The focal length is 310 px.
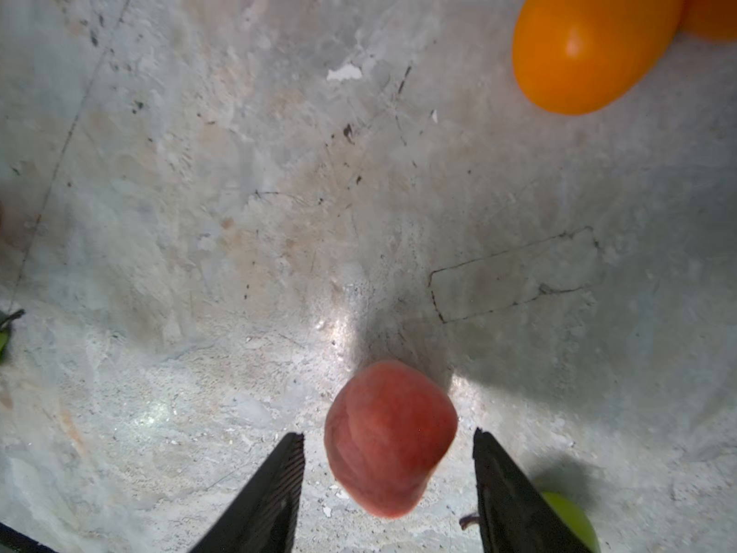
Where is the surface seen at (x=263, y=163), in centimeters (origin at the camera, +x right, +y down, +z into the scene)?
(-3.7, -3.8, 11.3)

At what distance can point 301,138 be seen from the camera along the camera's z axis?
10.8cm

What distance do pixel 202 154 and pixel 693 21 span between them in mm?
145

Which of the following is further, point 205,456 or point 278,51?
point 205,456

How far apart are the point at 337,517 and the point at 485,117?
0.166m

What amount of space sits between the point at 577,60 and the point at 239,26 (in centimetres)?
10.1

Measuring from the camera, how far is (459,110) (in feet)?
0.308

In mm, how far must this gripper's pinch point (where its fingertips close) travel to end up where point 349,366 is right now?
36

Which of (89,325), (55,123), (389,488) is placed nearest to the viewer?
(389,488)

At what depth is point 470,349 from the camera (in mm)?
111

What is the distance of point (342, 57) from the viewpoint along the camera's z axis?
0.323 feet

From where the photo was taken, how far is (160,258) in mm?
133

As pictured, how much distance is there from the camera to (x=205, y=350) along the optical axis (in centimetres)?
14.0

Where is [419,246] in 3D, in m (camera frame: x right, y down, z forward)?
(0.018, -0.010, 0.107)

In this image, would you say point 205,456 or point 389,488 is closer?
point 389,488

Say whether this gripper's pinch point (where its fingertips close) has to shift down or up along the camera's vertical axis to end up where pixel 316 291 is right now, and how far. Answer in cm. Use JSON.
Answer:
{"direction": "up", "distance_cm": 4.4}

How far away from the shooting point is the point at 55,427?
0.575ft

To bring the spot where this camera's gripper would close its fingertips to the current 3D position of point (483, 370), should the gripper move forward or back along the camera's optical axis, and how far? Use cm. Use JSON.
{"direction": "forward", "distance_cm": 1.7}

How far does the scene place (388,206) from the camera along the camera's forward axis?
0.348ft

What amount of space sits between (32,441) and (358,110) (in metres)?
0.240

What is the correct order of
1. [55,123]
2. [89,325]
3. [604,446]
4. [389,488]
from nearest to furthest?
[389,488], [604,446], [55,123], [89,325]

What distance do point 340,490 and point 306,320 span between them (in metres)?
0.077

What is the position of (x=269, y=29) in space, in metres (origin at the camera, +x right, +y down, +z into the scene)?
(-0.032, -0.075, 0.102)

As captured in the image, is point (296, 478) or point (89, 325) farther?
point (89, 325)

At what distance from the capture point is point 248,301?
0.128 m

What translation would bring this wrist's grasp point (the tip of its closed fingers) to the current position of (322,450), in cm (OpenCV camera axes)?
(-2.4, 2.2, 4.3)

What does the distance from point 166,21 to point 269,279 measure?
0.089 meters
